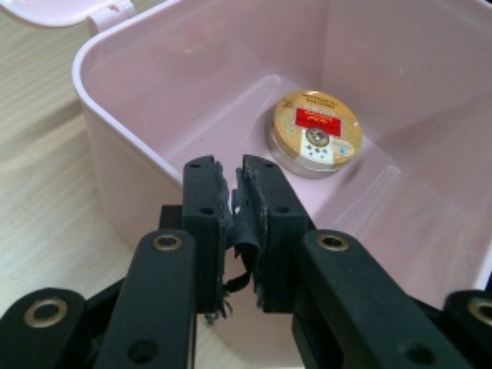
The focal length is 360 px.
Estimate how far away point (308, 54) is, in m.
0.296
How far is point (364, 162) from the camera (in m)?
0.293
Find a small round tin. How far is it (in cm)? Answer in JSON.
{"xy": [313, 138], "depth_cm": 26.6}
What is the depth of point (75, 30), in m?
0.322
